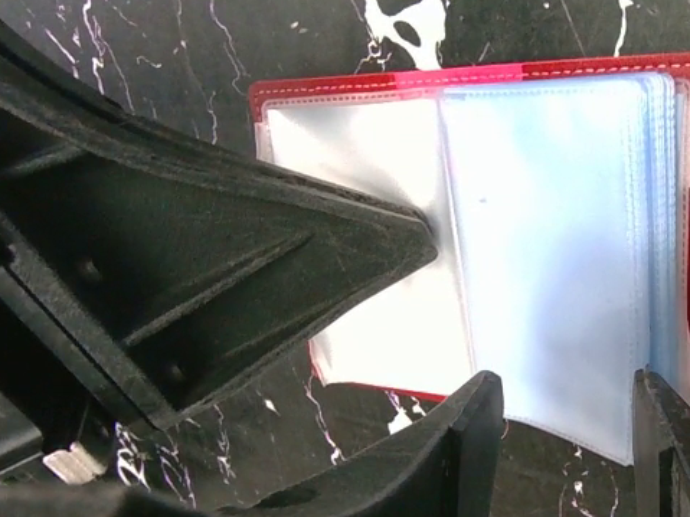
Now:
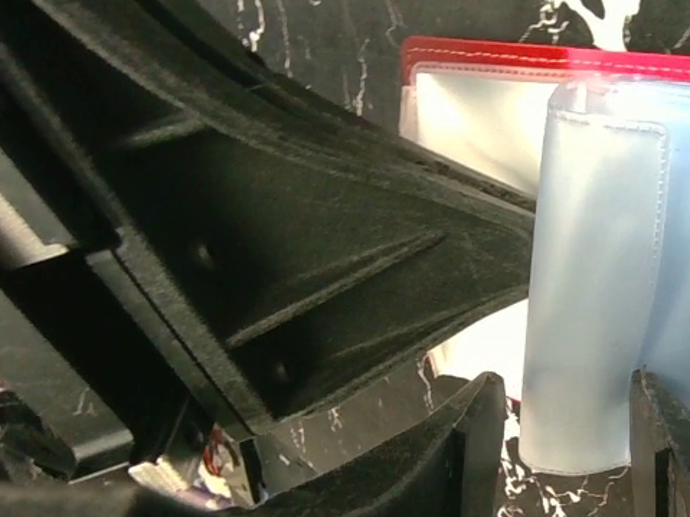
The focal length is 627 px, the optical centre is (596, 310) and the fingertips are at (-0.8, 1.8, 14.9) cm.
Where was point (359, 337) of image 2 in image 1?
[245, 336]
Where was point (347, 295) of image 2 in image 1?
[229, 296]
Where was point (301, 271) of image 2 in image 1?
[183, 279]
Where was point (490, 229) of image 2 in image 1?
[350, 226]
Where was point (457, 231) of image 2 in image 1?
[321, 230]
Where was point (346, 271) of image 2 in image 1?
[226, 273]
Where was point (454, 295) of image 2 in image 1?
[327, 288]
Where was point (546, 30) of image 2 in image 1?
[375, 62]
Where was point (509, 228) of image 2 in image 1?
[367, 223]
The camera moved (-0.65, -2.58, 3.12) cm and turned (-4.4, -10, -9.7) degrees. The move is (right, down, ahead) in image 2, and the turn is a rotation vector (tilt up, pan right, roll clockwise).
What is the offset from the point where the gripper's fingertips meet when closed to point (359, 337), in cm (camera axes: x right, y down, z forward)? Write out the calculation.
Same point in image 1: (245, 336)
Lens distortion: small
With the camera's turn undone = (245, 336) rotated by (4.4, 10, 9.7) degrees = (380, 241)
Disparity in y = 241 - 337 = -96 px
Pixels from centre = 241 - 310 = -69 px
Depth = (focal length × move down - pixels from centre × move ahead) / disparity = (627 × (-2.58) - (-69) × 3.12) / (-96) = (-1617.66 - (-215.28)) / (-96) = -1402.38 / (-96) = 14.6 cm
Right of the camera = (x - centre x) × depth / focal length = (359 - 596) × 14.6 / 627 = -5.5 cm
Down from the camera = (y - centre y) × depth / focal length = (337 - 310) × 14.6 / 627 = 0.6 cm
From the fingertips = (right, down, depth) - fingertips = (-5.5, 0.6, 14.6) - (-0.8, 1.8, 14.9) = (-4.7, -1.2, -0.3) cm
Would closing now pinch that exact spot? maybe
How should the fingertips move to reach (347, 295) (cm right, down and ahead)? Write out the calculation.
Same point in image 1: (229, 296)
Lens distortion: small
With the camera's turn undone = (229, 296) rotated by (4.4, 10, 9.7) degrees = (372, 202)
Disparity in y = 202 - 295 = -93 px
Pixels from centre = 202 - 310 = -108 px
Depth = (focal length × move down - pixels from centre × move ahead) / disparity = (627 × (-2.58) - (-108) × 3.12) / (-93) = (-1617.66 - (-336.96)) / (-93) = -1280.7 / (-93) = 13.8 cm
Right of the camera = (x - centre x) × depth / focal length = (347 - 596) × 13.8 / 627 = -5.5 cm
Down from the camera = (y - centre y) × depth / focal length = (295 - 310) × 13.8 / 627 = -0.3 cm
From the fingertips = (right, down, depth) - fingertips = (-5.5, -0.3, 13.8) - (-0.8, 1.8, 14.9) = (-4.7, -2.1, -1.1) cm
Would closing now pinch that exact spot? no
